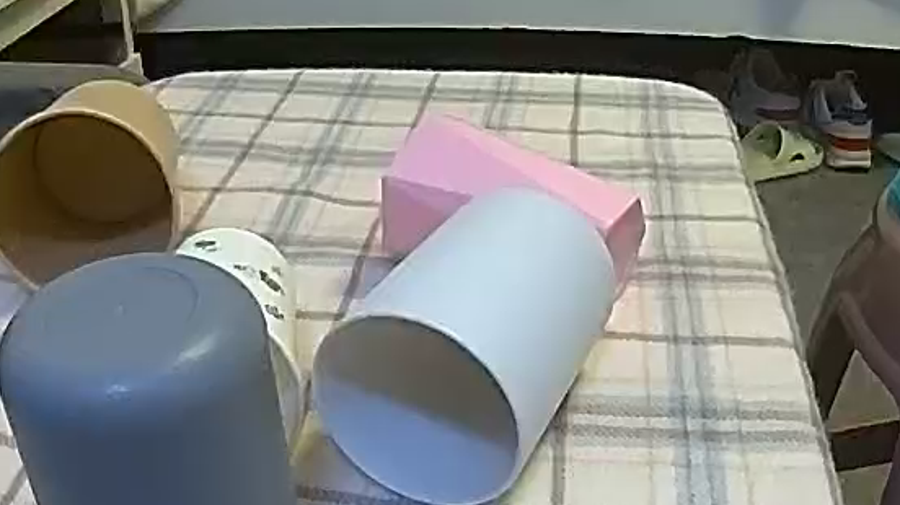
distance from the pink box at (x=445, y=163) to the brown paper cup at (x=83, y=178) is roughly 19.4 centimeters
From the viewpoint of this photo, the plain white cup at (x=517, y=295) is 30.9 centimeters away.
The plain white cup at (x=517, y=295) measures 6.7 centimeters across.
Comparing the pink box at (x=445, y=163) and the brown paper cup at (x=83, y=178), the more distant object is the brown paper cup.
